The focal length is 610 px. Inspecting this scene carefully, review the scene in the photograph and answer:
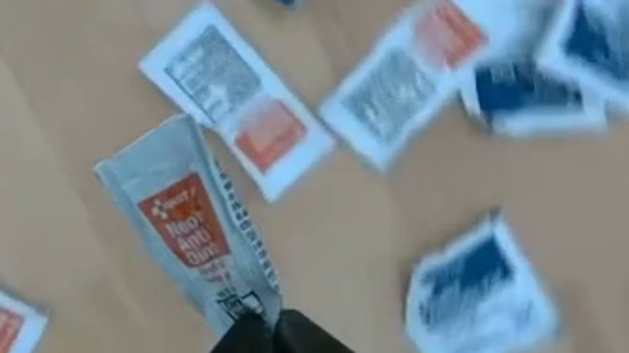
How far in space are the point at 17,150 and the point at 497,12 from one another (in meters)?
0.16

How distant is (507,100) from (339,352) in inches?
6.04

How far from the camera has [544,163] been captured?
0.734ft

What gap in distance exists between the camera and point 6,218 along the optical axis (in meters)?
0.19

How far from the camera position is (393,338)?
0.713 ft

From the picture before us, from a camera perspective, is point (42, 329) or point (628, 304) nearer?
point (42, 329)

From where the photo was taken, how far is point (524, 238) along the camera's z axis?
0.734ft

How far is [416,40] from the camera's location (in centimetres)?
21.2

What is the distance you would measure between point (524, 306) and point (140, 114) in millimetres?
148

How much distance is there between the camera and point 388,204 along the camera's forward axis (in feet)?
0.70

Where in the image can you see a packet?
(189, 227)

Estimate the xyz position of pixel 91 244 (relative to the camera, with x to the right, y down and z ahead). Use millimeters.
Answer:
(-75, 23, 197)

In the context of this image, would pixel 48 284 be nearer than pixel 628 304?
Yes

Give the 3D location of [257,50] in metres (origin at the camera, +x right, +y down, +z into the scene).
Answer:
(-0.019, -0.041, 0.204)

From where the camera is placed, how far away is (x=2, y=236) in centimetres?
19.1

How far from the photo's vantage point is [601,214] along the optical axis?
22.8cm

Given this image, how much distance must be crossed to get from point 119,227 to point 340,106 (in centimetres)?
8.4
